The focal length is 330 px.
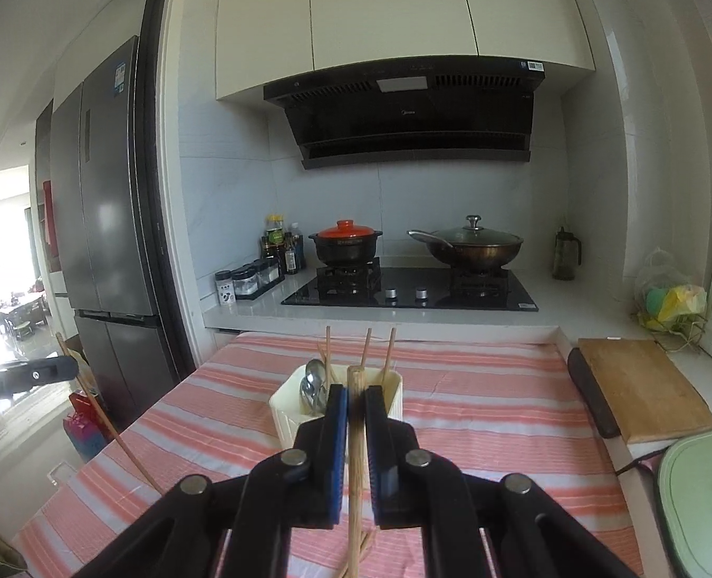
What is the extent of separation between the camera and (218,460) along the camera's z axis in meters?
0.436

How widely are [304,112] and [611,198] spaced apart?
3.485 feet

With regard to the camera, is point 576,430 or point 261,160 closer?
point 576,430

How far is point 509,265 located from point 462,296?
433 millimetres

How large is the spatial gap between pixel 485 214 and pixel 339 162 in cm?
61.0

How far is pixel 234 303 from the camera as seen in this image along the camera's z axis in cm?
101.8

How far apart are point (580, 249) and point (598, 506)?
95.3 cm

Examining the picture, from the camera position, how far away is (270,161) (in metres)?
1.354

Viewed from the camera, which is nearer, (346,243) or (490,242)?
(490,242)

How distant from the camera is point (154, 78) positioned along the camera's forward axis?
0.682 meters

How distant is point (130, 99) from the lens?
0.736m

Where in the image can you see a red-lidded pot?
(346, 246)

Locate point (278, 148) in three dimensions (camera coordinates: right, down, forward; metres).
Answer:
(-0.344, -0.636, 1.332)

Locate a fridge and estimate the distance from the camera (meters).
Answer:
(101, 207), 0.909 meters

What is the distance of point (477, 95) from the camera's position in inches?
35.08

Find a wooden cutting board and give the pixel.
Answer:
[643,391]

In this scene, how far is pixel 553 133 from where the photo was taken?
101.0cm

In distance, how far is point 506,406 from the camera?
1.691 feet

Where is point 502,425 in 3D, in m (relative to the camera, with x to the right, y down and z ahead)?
(0.247, 0.225, 0.467)

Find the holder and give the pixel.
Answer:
(286, 412)

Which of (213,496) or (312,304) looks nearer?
(213,496)
